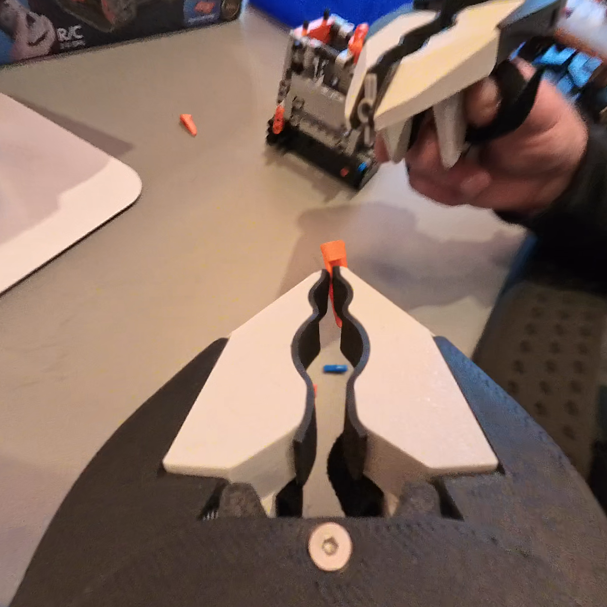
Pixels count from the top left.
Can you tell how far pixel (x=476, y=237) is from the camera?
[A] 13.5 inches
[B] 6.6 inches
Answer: [A]
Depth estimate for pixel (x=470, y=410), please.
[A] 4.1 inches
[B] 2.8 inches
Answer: [B]
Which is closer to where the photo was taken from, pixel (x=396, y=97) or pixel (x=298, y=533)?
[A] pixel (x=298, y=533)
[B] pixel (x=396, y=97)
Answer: [A]
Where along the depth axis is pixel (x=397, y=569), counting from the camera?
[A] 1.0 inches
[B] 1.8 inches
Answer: [B]
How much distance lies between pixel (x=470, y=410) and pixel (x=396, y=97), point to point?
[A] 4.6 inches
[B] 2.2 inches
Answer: [A]
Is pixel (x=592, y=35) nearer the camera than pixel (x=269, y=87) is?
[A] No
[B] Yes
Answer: [A]
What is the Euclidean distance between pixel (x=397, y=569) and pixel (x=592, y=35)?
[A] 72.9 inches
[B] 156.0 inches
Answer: [A]
